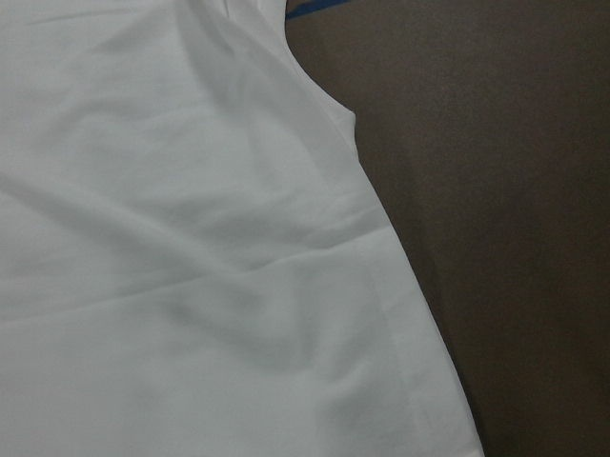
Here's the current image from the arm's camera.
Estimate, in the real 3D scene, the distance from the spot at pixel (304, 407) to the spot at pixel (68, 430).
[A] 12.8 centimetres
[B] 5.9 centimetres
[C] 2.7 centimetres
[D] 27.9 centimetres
A
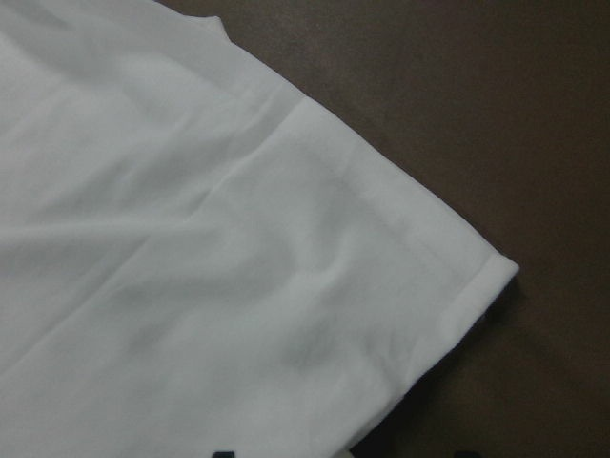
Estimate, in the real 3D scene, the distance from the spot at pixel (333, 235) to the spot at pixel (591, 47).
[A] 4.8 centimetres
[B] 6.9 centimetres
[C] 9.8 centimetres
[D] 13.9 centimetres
D
